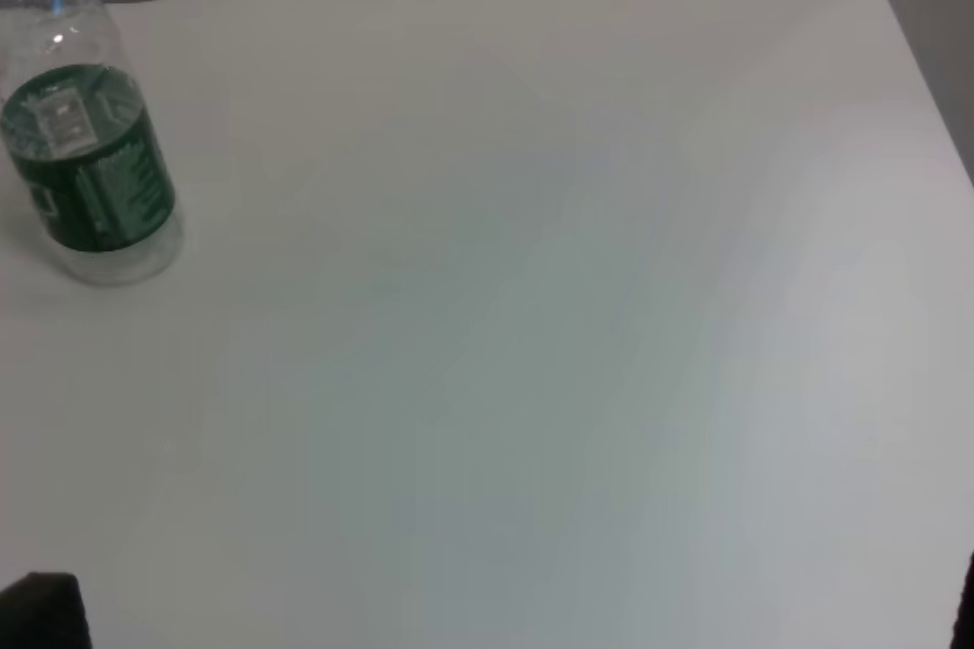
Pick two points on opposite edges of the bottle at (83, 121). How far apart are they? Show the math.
Actual size ≈ 5.2 cm
Edges: (7, 151), (144, 99)
Apparent size = √((144 - 7)² + (151 - 99)²) = 147 px
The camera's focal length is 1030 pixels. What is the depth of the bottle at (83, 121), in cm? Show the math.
Depth = focal length × actual size / apparent size = 1030 × 5.2 / 147 = 36.4 cm
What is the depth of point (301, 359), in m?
0.431
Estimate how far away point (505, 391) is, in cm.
42.9
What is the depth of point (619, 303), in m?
0.465
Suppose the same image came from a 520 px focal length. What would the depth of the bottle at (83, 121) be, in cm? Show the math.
Depth = focal length × actual size / apparent size = 520 × 5.2 / 147 = 18.4 cm
